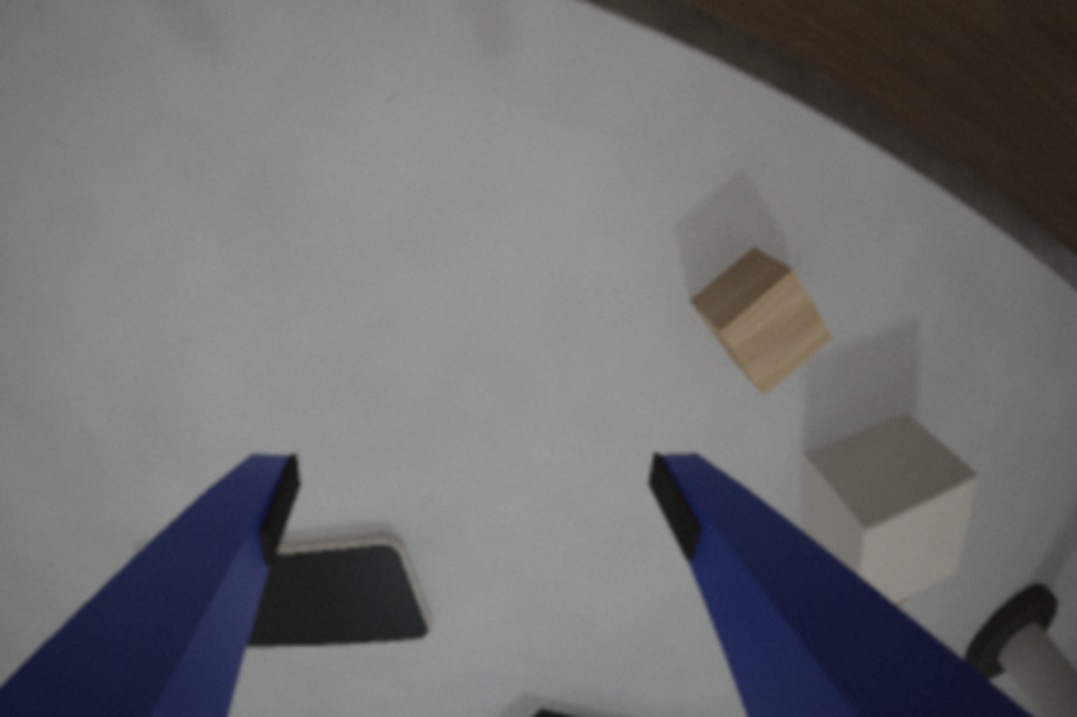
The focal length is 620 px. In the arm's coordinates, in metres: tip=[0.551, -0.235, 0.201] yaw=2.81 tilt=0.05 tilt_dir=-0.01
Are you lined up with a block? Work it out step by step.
Block: pixel (762, 319)
Where the gripper would land: (476, 314)
Gap right in the picture ≈ 0.095 m
Gap up in the picture ≈ 0.012 m
Picture right, in the arm's axes = (cos(yaw), sin(yaw)) = (cos(2.81), sin(2.81)) = (-0.946, 0.326)
Picture up, in the arm's axes = (-sin(yaw), cos(yaw)) = (-0.326, -0.946)
Move = gap right * picture right + gap up * picture up = 0.095 * (-0.946, 0.326) + 0.012 * (-0.326, -0.946) = (-0.094, 0.020) m
Target = tip + move = (0.551, -0.235) + (-0.094, 0.020) = (0.457, -0.215) m
Length of the move = sqrt((-0.094)^2 + 0.020^2) = 0.096 m
Lined up (within 0.02 m)? 0.096 >= 0.02, so no
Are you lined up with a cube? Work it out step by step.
Cube: pixel (891, 504)
Where the gripper would land: (476, 314)
Gap right in the picture ≈ 0.165 m
Gap up in the picture ≈ -0.059 m
Picture right, in the arm's axes = (cos(yaw), sin(yaw)) = (cos(2.81), sin(2.81)) = (-0.946, 0.326)
Picture up, in the arm's axes = (-sin(yaw), cos(yaw)) = (-0.326, -0.946)
Move = gap right * picture right + gap up * picture up = 0.165 * (-0.946, 0.326) + (-0.059) * (-0.326, -0.946) = (-0.137, 0.110) m
Target = tip + move = (0.551, -0.235) + (-0.137, 0.110) = (0.414, -0.125) m
Length of the move = sqrt((-0.137)^2 + 0.110^2) = 0.176 m
Lined up (within 0.02 m)? 0.176 >= 0.02, so no
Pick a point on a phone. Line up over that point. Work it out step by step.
Phone: pixel (341, 594)
Where the gripper would land: (476, 314)
Gap right in the picture ≈ -0.060 m
Gap up in the picture ≈ -0.137 m
Picture right, in the arm's axes = (cos(yaw), sin(yaw)) = (cos(2.81), sin(2.81)) = (-0.946, 0.326)
Picture up, in the arm's axes = (-sin(yaw), cos(yaw)) = (-0.326, -0.946)
Move = gap right * picture right + gap up * picture up = -0.060 * (-0.946, 0.326) + (-0.137) * (-0.326, -0.946) = (0.101, 0.110) m
Target = tip + move = (0.551, -0.235) + (0.101, 0.110) = (0.652, -0.125) m
Length of the move = sqrt(0.101^2 + 0.110^2) = 0.149 m
Already lined up (within 0.02 m)? 0.149 >= 0.02, so no
